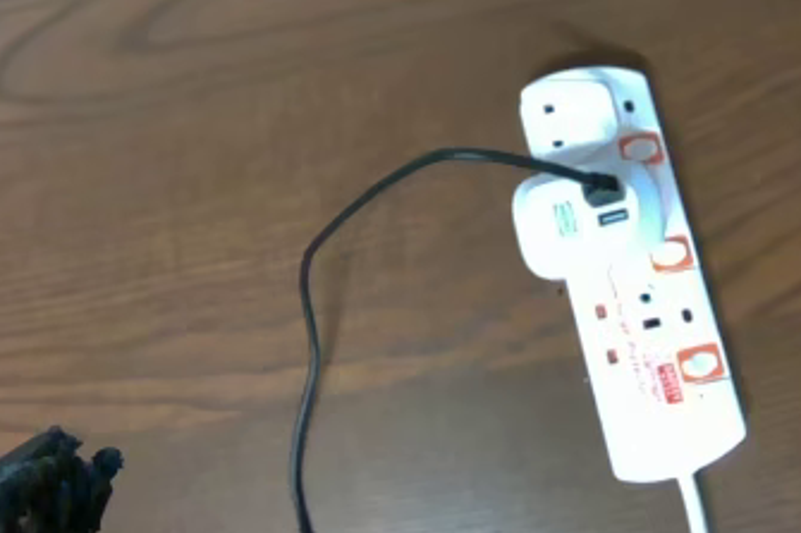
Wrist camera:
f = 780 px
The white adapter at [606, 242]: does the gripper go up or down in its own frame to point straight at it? down
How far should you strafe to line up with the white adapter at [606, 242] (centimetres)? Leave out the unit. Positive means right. 7.2
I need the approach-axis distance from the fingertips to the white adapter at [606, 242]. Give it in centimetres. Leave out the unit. 24.5
